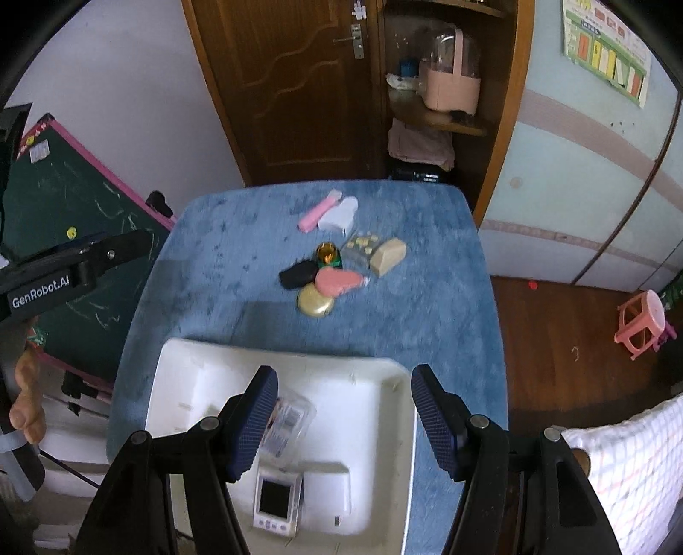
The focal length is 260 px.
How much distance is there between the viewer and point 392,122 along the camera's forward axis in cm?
101.5

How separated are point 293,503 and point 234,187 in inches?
62.62

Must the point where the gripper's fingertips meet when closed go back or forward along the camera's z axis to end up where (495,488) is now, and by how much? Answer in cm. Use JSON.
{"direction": "back", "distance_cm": 8.3}

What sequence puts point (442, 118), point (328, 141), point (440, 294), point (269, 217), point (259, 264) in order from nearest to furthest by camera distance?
point (440, 294)
point (259, 264)
point (269, 217)
point (442, 118)
point (328, 141)

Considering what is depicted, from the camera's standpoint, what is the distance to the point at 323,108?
1.03 meters

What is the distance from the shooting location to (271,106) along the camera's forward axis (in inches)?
40.55

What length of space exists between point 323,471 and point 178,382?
0.22m

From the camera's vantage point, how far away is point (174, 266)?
1.465 feet

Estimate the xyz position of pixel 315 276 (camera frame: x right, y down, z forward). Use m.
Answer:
(-0.043, -0.037, 0.380)

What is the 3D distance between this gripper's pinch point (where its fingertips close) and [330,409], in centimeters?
19.9

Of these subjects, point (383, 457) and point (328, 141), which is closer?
point (383, 457)

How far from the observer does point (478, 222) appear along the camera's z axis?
0.82 meters

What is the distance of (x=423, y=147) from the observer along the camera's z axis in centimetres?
87.1

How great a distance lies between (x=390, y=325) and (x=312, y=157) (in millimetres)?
1296

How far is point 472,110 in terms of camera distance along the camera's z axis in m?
0.59

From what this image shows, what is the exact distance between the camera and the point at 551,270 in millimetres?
983

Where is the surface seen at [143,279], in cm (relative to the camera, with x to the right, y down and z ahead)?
(-53.0, -5.9, 54.1)

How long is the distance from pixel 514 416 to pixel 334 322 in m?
0.92

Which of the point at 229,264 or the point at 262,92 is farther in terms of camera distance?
the point at 262,92

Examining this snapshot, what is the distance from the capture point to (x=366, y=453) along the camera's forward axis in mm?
274

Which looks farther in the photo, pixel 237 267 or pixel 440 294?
pixel 237 267

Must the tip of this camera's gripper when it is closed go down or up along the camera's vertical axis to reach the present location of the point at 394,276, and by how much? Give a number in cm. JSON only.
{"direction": "up", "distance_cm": 7.5}

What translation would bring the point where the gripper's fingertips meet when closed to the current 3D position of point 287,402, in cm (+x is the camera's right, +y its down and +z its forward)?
(-6.8, 7.8, 15.2)

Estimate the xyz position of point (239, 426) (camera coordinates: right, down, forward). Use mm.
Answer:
(-35, 41, 74)

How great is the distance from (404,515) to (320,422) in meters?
0.15

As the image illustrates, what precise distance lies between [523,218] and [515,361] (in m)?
0.57

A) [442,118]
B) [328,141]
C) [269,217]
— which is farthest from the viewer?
[328,141]
